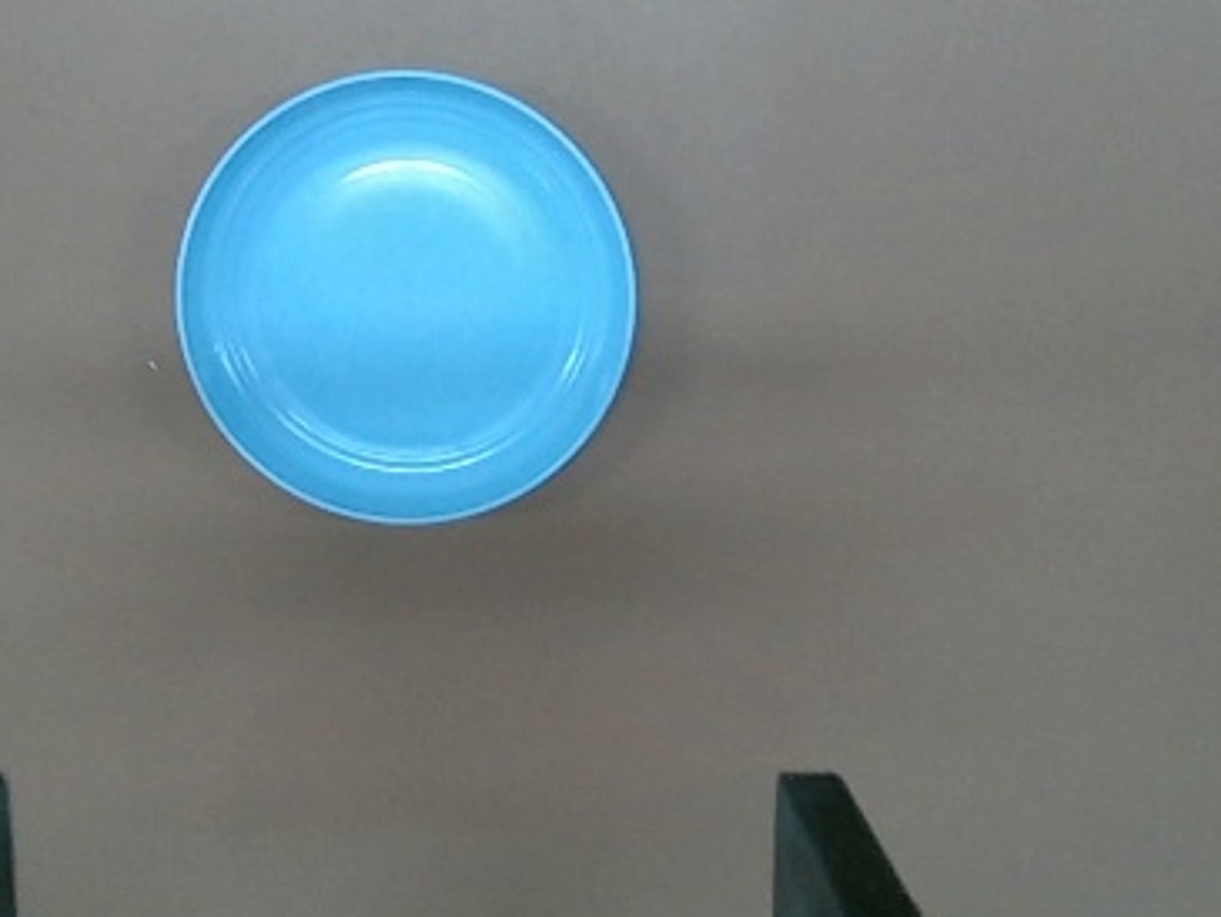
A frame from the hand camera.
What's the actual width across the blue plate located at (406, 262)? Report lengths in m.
approx. 0.195 meters
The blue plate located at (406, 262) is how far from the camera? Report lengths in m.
approx. 0.572 meters
